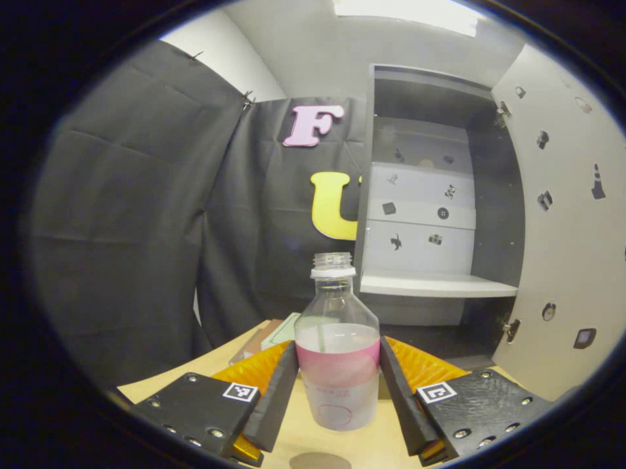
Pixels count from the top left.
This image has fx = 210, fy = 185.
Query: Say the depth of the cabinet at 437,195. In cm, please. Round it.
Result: 60
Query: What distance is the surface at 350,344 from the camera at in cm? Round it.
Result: 10
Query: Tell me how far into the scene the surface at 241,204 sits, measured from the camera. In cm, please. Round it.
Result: 94
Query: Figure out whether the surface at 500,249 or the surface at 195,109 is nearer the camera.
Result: surface at 500,249
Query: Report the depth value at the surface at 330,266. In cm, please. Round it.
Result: 12
